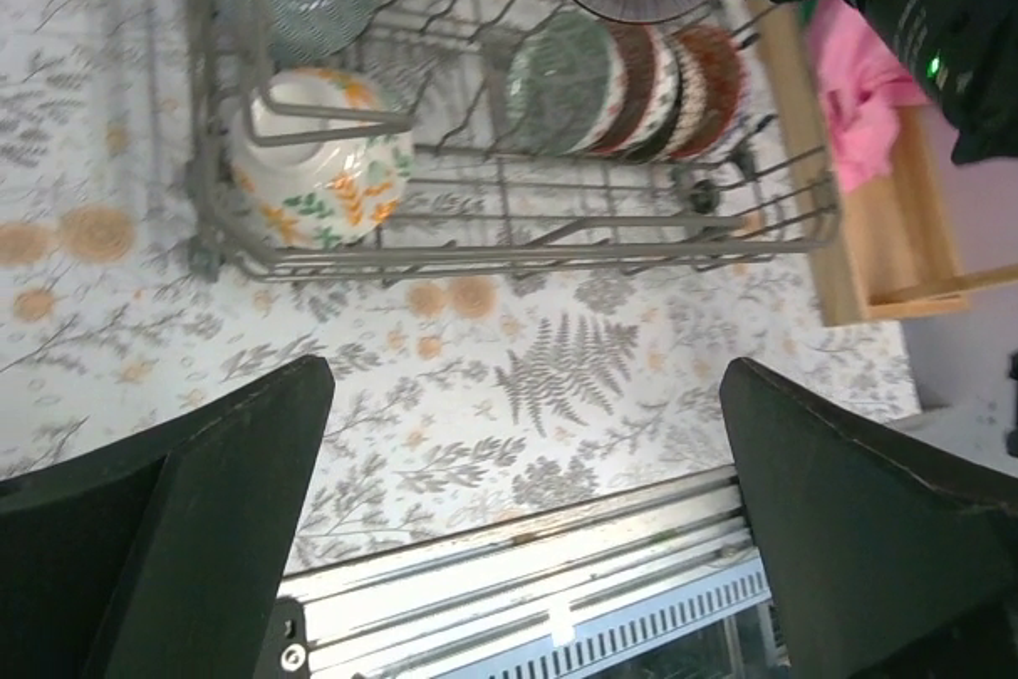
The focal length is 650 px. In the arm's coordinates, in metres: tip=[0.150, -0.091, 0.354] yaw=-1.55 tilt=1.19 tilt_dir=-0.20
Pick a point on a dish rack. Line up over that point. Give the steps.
Dish rack: pixel (487, 208)
Where the gripper would land: (279, 426)
Offset right in the image ≈ 0.151 m
Offset up in the image ≈ 0.188 m
Image right, in the arm's axes = (cos(yaw), sin(yaw)) = (cos(-1.55), sin(-1.55)) = (0.021, -1.000)
Image up, in the arm's axes = (-sin(yaw), cos(yaw)) = (1.000, 0.021)
Move = offset right * image right + offset up * image up = 0.151 * (0.021, -1.000) + 0.188 * (1.000, 0.021) = (0.191, -0.147) m
New position = tip + move = (0.150, -0.091) + (0.191, -0.147) = (0.341, -0.238) m
Length of the move = sqrt(0.191^2 + (-0.147)^2) = 0.241 m
Lined up already (within 0.02 m)? 0.241 >= 0.02, so no
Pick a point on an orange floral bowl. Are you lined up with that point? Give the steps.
Orange floral bowl: pixel (314, 193)
Where the gripper would land: (279, 426)
Offset right in the image ≈ -0.009 m, after correcting for the viewing angle (in raw pixels, the point is right of the landing spot)
Offset up in the image ≈ 0.128 m
Image right, in the arm's axes = (cos(yaw), sin(yaw)) = (cos(-1.55), sin(-1.55)) = (0.021, -1.000)
Image up, in the arm's axes = (-sin(yaw), cos(yaw)) = (1.000, 0.021)
Move = offset right * image right + offset up * image up = -0.009 * (0.021, -1.000) + 0.128 * (1.000, 0.021) = (0.128, 0.012) m
New position = tip + move = (0.150, -0.091) + (0.128, 0.012) = (0.278, -0.079) m
Length of the move = sqrt(0.128^2 + 0.012^2) = 0.129 m
Lined up (within 0.02 m)? 0.129 >= 0.02, so no
